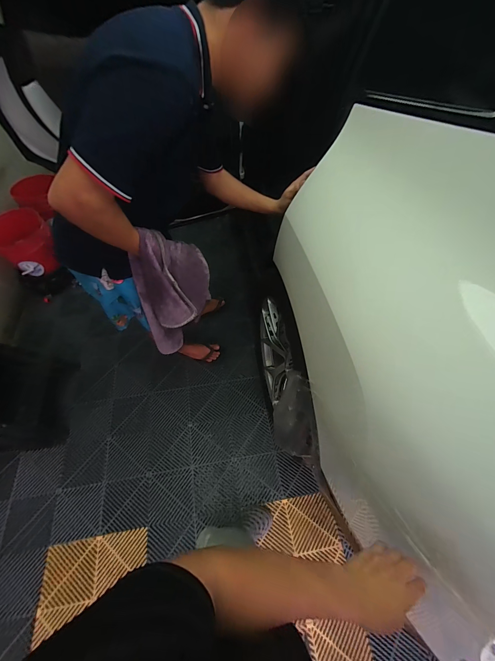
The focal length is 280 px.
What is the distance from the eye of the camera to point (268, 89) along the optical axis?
75.1 centimetres

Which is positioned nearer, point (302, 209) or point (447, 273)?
point (447, 273)

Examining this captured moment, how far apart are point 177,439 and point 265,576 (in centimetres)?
104.2

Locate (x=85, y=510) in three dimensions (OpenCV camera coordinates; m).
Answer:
(-0.698, 0.776, 1.195)

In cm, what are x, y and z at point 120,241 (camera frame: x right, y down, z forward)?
(-29.7, -20.8, 64.6)

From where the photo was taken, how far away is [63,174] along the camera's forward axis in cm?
48.8

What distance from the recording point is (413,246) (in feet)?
1.99

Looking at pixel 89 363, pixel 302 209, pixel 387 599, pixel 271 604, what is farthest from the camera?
pixel 89 363

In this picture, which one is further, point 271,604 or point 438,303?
point 438,303

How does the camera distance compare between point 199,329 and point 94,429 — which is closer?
point 94,429

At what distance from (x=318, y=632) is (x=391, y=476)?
94.9 centimetres

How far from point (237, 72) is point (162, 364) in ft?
4.00

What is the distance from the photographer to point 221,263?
1.79m

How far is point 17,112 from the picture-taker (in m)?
0.93

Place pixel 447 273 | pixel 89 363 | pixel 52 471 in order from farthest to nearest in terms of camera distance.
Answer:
pixel 89 363 > pixel 52 471 > pixel 447 273

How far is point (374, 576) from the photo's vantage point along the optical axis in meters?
0.41

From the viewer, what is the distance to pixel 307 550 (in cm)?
112.5

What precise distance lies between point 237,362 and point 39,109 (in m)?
1.26

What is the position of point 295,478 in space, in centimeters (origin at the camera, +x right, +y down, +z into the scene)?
(21.7, 66.5, 124.5)

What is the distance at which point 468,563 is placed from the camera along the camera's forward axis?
1.457 feet

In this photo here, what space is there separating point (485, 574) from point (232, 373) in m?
1.17

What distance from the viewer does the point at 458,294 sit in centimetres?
55.3

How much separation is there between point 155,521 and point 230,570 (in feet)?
3.38
